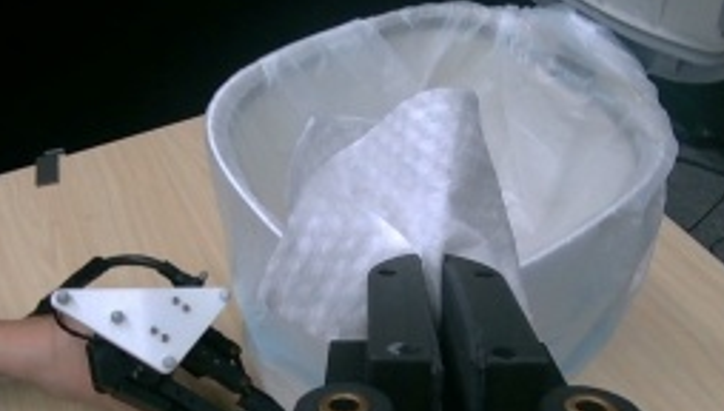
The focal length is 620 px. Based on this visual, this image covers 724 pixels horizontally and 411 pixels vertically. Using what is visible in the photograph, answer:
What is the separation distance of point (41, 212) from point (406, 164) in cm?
54.3

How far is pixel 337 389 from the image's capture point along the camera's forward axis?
0.07m

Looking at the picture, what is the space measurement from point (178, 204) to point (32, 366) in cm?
23.7

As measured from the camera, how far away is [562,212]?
0.37 m

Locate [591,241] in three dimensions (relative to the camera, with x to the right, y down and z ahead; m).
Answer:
(0.094, 0.015, 0.252)

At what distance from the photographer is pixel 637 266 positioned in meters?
0.28

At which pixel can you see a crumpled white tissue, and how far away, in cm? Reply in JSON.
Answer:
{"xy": [391, 204], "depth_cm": 13.6}

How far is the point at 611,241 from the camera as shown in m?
0.26

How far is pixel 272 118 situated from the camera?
33.4 cm

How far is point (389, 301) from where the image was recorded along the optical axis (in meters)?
0.09

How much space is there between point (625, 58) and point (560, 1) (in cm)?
5.2

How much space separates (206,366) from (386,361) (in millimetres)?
357

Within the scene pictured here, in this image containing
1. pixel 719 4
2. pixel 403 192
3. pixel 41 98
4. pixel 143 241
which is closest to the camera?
pixel 403 192

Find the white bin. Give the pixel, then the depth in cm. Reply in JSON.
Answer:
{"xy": [597, 272], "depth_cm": 26.0}

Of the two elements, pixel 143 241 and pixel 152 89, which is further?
pixel 152 89

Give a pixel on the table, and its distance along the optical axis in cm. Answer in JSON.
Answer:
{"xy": [24, 221], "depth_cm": 57.6}

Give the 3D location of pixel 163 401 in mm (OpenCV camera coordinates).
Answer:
(-121, 119, 370)

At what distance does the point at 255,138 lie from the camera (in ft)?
1.06

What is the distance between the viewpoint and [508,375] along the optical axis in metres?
0.07

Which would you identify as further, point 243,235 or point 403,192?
point 243,235
